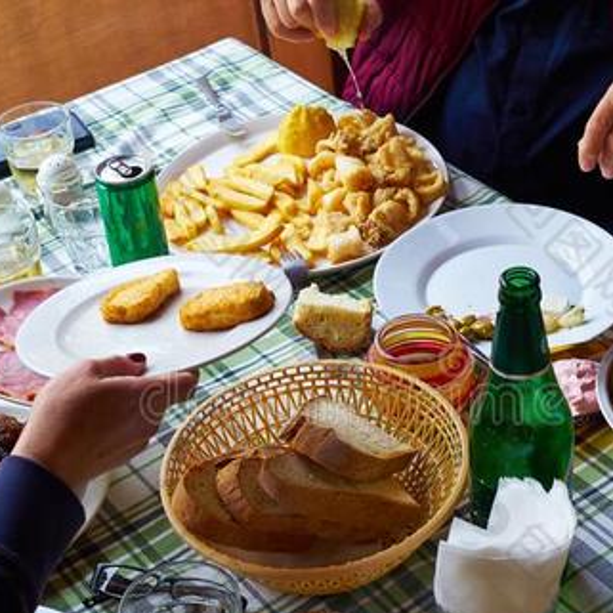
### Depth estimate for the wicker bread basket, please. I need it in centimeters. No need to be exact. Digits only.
141

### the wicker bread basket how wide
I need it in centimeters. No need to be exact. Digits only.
24

